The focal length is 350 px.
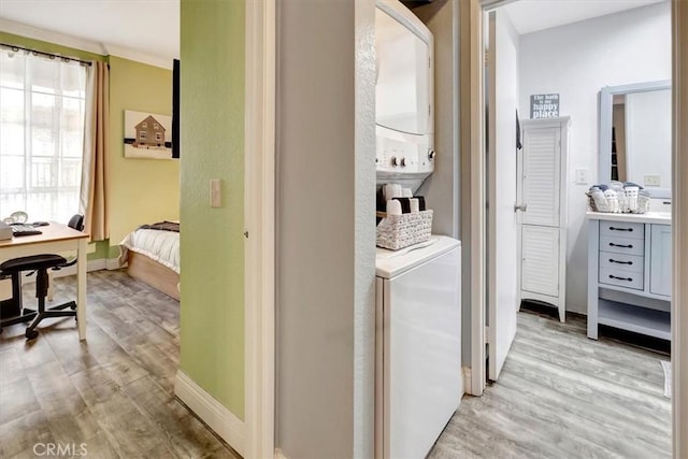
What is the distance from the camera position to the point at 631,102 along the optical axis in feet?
8.87

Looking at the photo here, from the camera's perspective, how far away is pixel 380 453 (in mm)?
1159

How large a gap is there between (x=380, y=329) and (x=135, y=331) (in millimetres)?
2235

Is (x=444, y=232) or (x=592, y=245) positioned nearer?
(x=444, y=232)

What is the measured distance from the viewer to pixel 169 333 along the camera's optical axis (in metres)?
2.55

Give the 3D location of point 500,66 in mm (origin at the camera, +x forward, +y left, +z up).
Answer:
(1939, -863, 902)

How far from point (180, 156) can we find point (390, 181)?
1.05 metres

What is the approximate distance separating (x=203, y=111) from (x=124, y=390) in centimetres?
151

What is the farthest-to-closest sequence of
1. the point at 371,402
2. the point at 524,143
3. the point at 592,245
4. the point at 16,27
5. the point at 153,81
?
the point at 153,81, the point at 16,27, the point at 524,143, the point at 592,245, the point at 371,402

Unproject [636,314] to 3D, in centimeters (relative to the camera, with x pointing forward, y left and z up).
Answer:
(255, -213, -62)

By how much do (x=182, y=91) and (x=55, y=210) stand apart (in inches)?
132

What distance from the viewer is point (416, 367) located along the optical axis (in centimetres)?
131

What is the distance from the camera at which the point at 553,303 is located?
2898 mm

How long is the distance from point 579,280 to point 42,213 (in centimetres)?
543

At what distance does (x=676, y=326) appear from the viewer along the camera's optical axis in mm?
1079

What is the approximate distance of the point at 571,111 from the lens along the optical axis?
2.99 m

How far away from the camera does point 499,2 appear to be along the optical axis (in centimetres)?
171

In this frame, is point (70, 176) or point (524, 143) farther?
point (70, 176)

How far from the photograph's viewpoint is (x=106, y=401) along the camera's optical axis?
1.77m

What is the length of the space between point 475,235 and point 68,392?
2276 mm

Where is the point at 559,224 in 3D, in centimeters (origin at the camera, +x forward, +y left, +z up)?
(285, -175, 4)

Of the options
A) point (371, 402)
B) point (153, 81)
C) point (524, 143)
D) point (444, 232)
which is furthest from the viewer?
point (153, 81)
